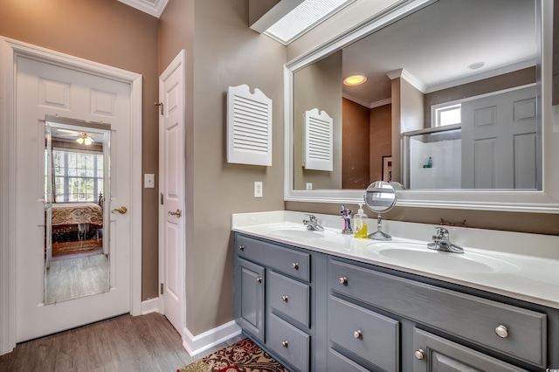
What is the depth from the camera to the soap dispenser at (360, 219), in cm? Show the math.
Edge pixels: (360, 203), (360, 238)
Physical span across the line of sight: about 21.6 cm
Span in pixels = 238 - 203 = 35 px
Focal length: about 240 px
Distance from the camera = focal length * physical span / span in pixels = 240 * 21.6 / 35 = 148.1 cm
